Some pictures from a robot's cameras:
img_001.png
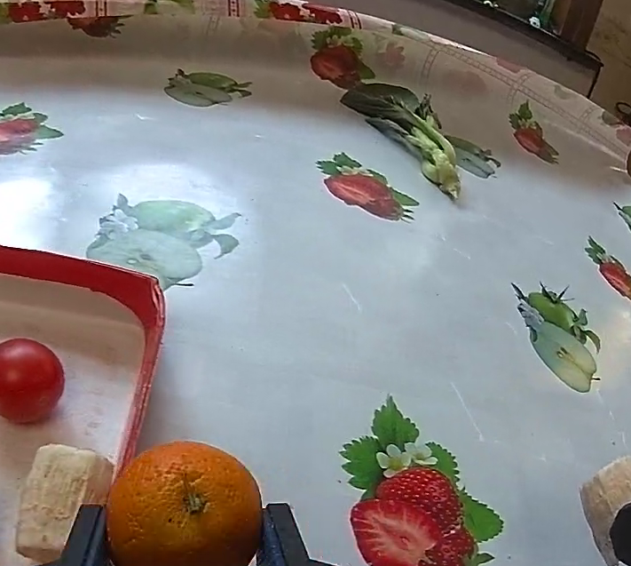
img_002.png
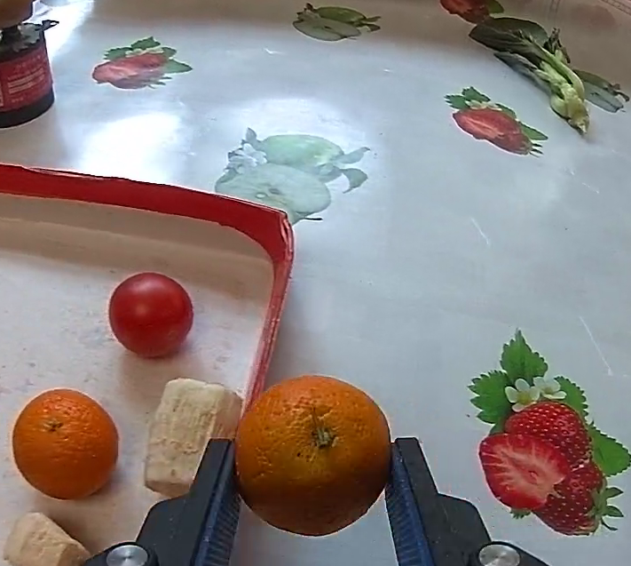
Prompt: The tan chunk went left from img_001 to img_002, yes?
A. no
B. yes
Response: A

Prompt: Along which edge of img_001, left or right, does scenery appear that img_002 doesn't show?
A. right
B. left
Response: A

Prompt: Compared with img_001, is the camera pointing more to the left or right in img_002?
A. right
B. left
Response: B

